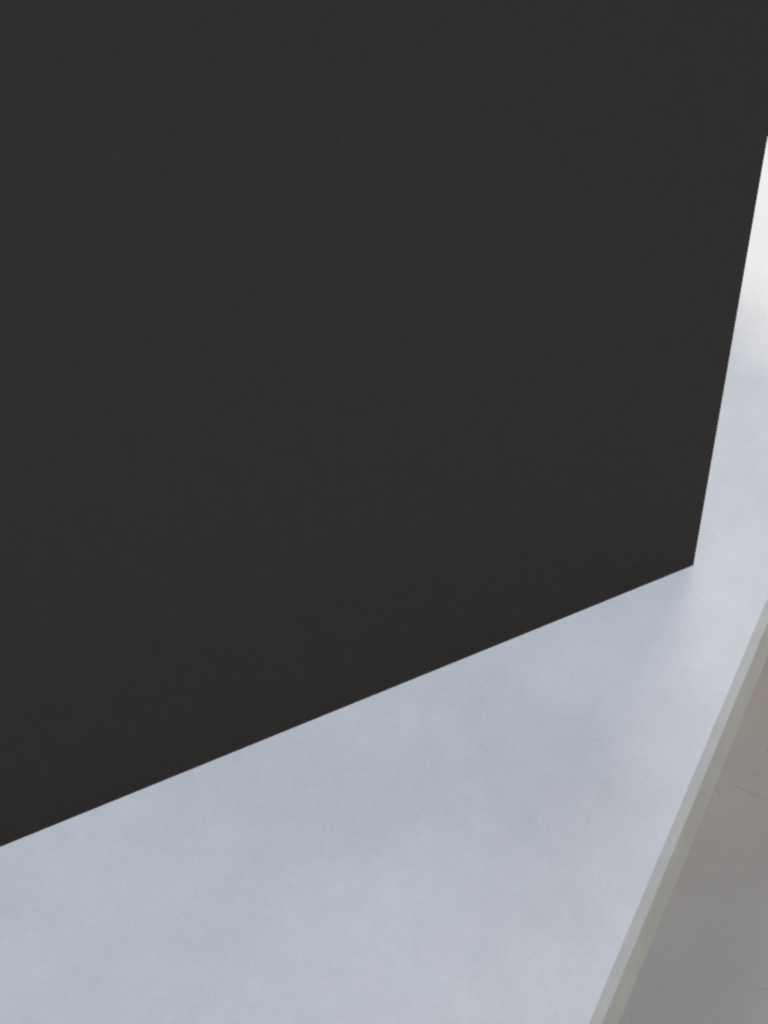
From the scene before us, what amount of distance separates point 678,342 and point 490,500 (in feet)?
0.166

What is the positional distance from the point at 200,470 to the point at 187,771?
82 millimetres

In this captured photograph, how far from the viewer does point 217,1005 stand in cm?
31.1

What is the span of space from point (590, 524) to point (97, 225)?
14.9cm

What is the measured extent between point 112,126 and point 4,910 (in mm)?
161

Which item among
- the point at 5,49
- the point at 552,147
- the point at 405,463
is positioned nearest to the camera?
the point at 5,49

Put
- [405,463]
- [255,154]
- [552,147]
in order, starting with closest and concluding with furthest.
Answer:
[255,154], [552,147], [405,463]

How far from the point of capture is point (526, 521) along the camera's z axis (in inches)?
13.98

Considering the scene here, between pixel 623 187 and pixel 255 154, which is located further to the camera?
pixel 623 187

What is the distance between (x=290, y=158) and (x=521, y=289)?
6.2 cm

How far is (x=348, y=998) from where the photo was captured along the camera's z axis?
31.2 cm

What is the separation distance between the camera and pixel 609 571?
1.251 feet

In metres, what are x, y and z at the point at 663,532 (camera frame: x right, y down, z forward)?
(0.064, 0.005, 0.382)

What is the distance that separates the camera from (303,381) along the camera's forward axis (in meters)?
0.299

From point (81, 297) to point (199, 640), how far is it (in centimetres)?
8.8

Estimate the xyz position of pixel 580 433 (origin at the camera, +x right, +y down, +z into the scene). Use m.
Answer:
(0.041, -0.016, 0.345)

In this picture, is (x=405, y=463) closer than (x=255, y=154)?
No

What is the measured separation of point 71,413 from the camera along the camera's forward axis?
10.94 inches

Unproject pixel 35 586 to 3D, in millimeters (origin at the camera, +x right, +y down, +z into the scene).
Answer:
(-63, 13, 298)

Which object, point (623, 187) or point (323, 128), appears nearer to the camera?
point (323, 128)

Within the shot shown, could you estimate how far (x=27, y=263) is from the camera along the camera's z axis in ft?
0.839

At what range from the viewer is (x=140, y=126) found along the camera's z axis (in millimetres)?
250

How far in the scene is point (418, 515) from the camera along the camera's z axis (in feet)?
1.105
